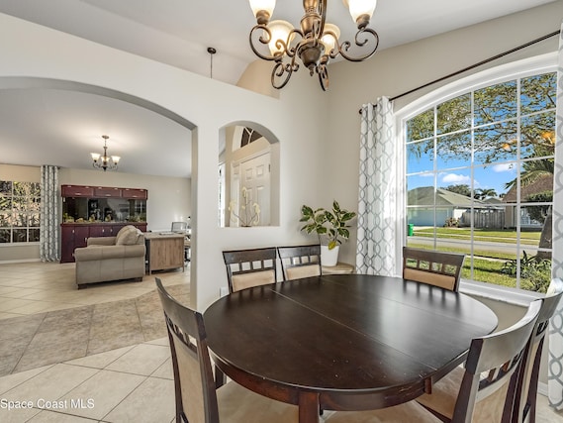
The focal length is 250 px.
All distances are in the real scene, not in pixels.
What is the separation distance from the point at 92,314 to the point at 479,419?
388cm

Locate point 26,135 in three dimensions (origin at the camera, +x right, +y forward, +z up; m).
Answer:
(-5.00, 4.89, 1.49)

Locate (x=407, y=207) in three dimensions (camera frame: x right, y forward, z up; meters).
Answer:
(1.36, 2.77, 0.04)

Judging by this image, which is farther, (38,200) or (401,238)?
(38,200)

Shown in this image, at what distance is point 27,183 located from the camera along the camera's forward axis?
6749mm

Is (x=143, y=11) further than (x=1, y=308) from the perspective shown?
No

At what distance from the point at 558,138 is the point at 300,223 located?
2293 mm

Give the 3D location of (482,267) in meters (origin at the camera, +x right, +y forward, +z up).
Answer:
(1.78, 2.28, -0.50)

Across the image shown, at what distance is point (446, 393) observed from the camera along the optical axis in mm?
1121

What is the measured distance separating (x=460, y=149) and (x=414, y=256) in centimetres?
114

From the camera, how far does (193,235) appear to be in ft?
8.17

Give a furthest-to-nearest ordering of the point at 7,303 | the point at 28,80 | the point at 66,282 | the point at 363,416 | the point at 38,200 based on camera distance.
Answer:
the point at 38,200, the point at 66,282, the point at 7,303, the point at 28,80, the point at 363,416

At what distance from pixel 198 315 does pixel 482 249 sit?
8.36 feet

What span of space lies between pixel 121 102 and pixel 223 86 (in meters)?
2.18

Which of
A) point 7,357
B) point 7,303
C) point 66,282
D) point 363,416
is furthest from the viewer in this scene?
point 66,282

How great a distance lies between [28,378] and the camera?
191cm

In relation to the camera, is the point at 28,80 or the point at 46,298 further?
the point at 46,298

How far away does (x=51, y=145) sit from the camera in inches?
216

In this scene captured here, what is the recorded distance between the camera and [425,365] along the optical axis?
85 centimetres

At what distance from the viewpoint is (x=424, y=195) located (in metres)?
2.64

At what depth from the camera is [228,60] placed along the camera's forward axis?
348cm

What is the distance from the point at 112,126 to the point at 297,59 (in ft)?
12.1

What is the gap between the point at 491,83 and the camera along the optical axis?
220cm
